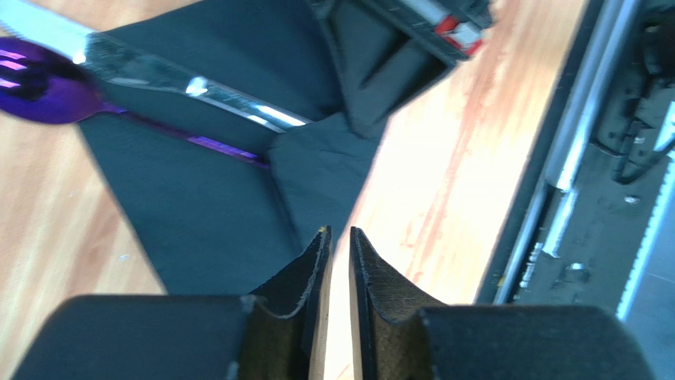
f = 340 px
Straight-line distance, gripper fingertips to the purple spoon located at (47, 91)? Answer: 6.3 inches
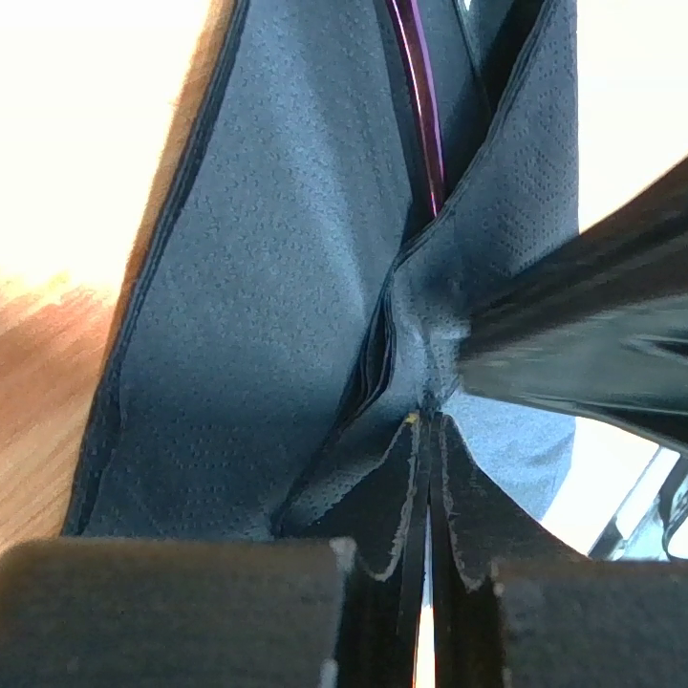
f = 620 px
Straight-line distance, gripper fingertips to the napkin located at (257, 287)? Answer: 2.5 inches
